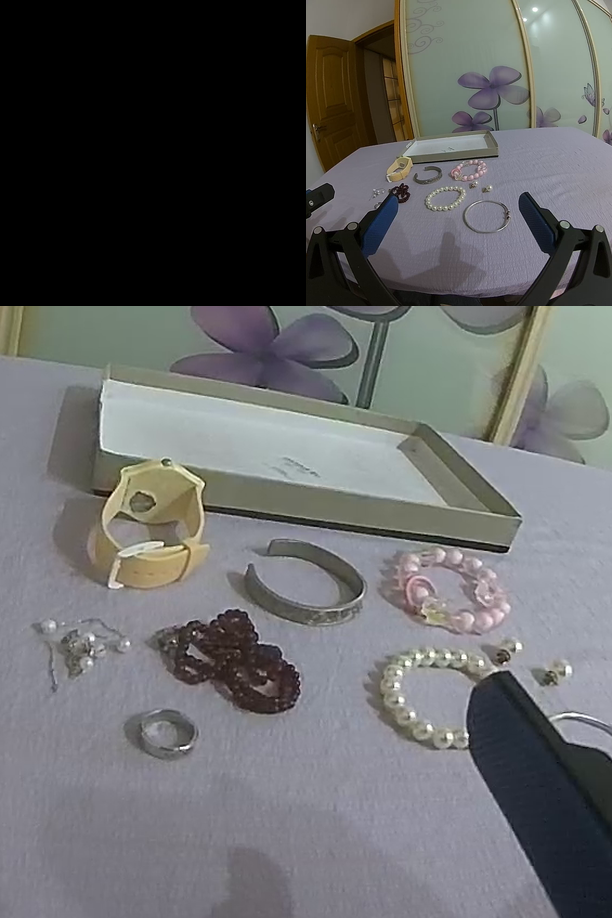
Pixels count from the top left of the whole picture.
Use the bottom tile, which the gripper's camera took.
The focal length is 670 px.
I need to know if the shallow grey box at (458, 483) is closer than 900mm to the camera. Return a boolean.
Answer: true
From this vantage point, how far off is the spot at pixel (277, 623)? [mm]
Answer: Approximately 320mm.
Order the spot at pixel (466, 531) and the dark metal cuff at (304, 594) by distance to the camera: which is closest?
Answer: Closer: the dark metal cuff at (304, 594)
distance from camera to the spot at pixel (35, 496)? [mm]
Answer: 348mm.
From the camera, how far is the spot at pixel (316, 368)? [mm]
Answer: Looks like 958mm.
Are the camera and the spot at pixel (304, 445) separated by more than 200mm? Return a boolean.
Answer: true
